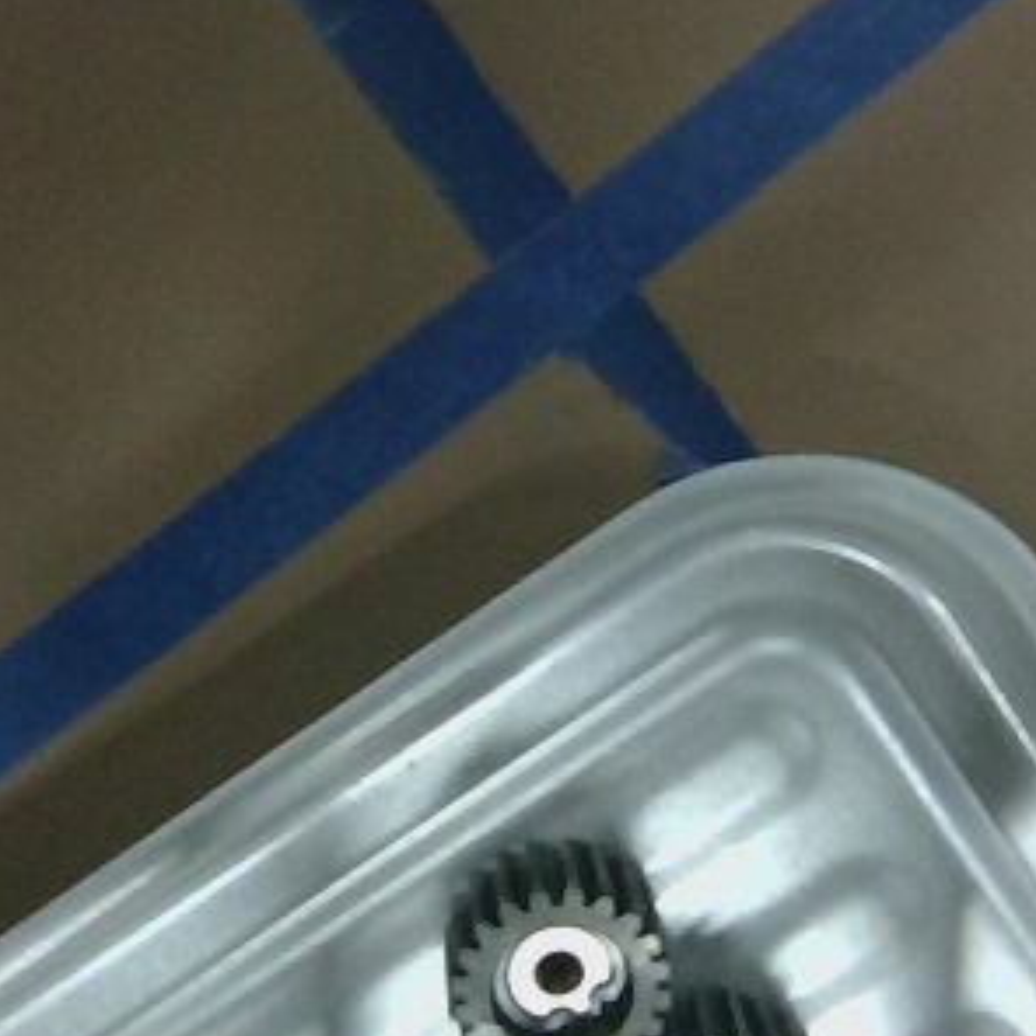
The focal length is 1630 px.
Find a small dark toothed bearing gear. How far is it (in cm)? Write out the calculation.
Pixel: (558, 967)
Edge pixels: (449, 962), (666, 962)
Size in the image = 666 - 449 = 217 px
Real size ≈ 2.0 cm
Distance = focal length × real size / size in the image = 1630 × 2.0 / 217 = 15.0 cm
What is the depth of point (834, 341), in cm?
15.6
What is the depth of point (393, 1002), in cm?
16.4
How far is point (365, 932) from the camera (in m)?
0.162
